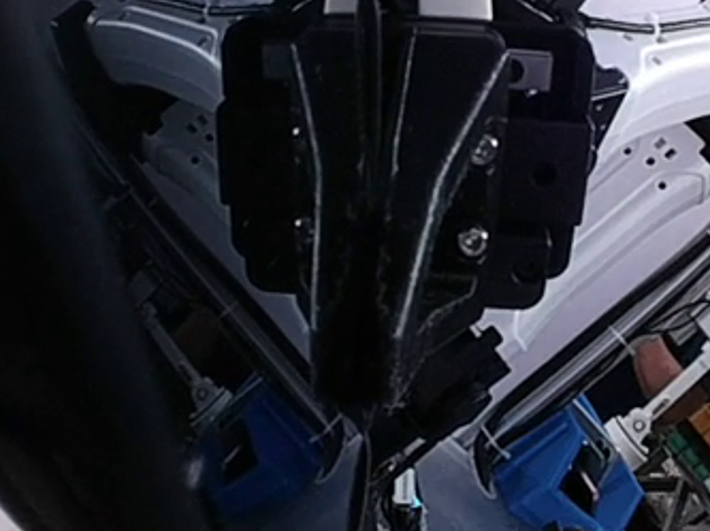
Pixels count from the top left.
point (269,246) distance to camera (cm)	17.4
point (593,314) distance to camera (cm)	77.3
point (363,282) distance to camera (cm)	11.3
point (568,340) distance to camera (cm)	78.4
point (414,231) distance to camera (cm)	11.8
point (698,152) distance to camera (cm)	46.7
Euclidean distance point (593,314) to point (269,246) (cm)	66.1
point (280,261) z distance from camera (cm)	17.4
